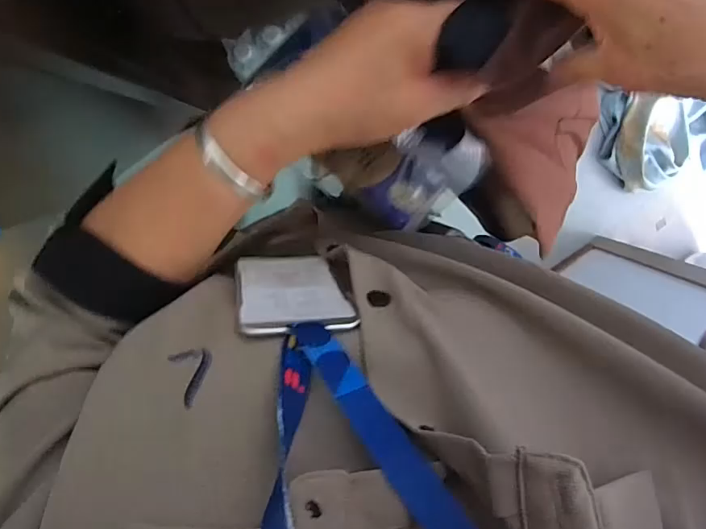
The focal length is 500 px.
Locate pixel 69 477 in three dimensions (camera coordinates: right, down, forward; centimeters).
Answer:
(-10.7, 8.7, 15.8)

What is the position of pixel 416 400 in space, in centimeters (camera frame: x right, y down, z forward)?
(2.7, 5.7, 20.3)

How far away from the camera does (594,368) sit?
0.196 meters

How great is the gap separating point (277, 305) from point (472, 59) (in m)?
0.151

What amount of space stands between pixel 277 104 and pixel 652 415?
0.736 ft

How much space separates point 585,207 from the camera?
137.0 centimetres

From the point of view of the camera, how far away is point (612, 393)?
18.7 cm

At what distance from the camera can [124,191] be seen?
253 mm

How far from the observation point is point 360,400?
18.8 centimetres

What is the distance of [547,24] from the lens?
0.208m

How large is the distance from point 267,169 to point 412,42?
0.315ft

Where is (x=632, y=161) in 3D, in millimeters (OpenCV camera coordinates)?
(820, -273, 1261)

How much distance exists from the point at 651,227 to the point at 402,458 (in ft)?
5.146

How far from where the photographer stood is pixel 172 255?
0.820ft

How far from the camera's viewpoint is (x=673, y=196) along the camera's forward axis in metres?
1.379

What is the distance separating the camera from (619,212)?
138.9 centimetres
